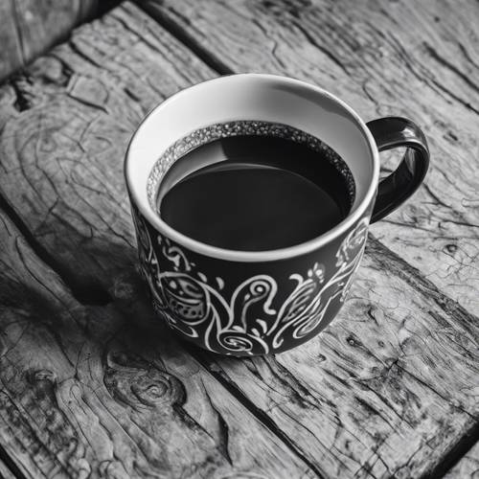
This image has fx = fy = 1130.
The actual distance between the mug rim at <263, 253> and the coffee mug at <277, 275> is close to 1.1 centimeters.
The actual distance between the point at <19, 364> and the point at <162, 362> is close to 5.5 centimeters.
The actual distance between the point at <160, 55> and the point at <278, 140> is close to 12.3 centimeters.
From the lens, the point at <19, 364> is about 43.8 centimeters away.
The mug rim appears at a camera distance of 37.1 centimeters.
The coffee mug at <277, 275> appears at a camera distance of 37.8 centimeters.
